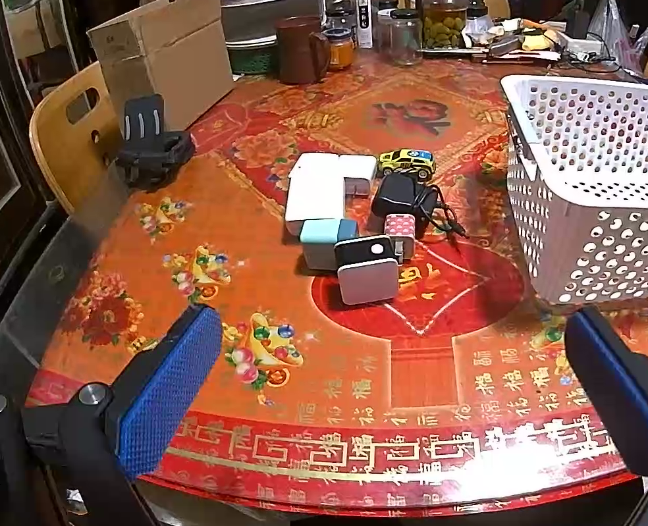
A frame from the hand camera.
Kindly provide the distance between the white box near (314, 188) and the teal cube near (326, 239). Use a full sentence.
The real-world distance between the white box near (314, 188) and the teal cube near (326, 239) is approximately 7.6 cm.
Tell me which of the yellow toy car near (406, 162) and the cardboard box near (164, 54) sits nearer to the lens. Use a full sentence.
Weighing the yellow toy car near (406, 162) against the cardboard box near (164, 54) for camera distance, the nearer is the yellow toy car.
Compute the depth of the brown mug near (299, 58) in camera coordinates. Use a full sentence.
The distance between the lens and the brown mug near (299, 58) is 64.0 cm.
Depth estimate for the teal cube near (326, 239), please. Use a full sentence.
The estimated depth of the teal cube near (326, 239) from the camera is 32.7 cm.
Which has more distance from the camera: the white box near (314, 188) or the red patterned table near (273, 355)? Use a full sentence.
Of the red patterned table near (273, 355) and the white box near (314, 188), the camera is farther from the white box.
